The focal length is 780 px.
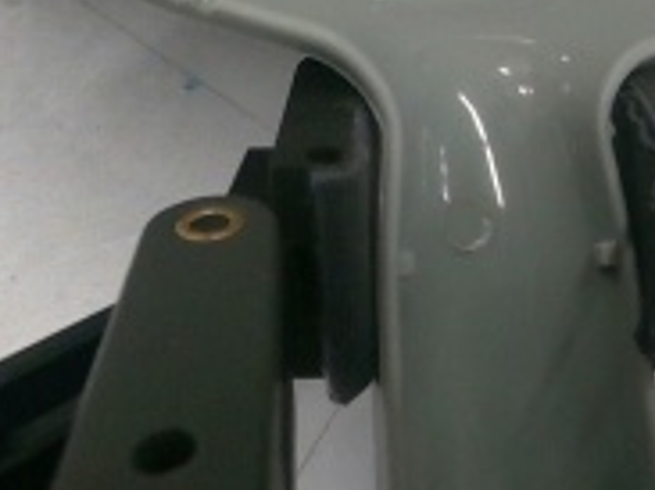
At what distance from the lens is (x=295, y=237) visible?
3.20 inches

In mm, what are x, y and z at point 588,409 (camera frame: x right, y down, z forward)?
(28, 18, 81)

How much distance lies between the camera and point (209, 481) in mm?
53

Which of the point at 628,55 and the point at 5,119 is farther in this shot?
the point at 5,119

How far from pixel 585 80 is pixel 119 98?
0.077 m

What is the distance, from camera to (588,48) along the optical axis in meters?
0.094

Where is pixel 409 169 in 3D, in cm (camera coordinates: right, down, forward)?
(1.0, -0.9, 9.0)

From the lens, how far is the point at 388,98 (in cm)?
8.9

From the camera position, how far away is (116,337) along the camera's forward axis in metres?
0.065

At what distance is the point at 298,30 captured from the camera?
3.47 inches

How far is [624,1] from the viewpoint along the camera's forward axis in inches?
4.03

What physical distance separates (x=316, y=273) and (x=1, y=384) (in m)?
0.030

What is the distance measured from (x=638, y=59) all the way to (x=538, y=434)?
4.7 cm

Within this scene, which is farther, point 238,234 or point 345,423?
point 345,423

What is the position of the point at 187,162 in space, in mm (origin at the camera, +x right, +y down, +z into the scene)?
(-22, -14, 132)

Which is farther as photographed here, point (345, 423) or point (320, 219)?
point (345, 423)

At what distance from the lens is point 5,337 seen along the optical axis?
4.92 inches

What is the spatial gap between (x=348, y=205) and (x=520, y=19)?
42 mm

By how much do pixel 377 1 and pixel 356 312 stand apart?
48mm

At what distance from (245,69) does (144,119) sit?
1.9cm

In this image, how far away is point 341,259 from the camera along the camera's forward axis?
8.1 centimetres
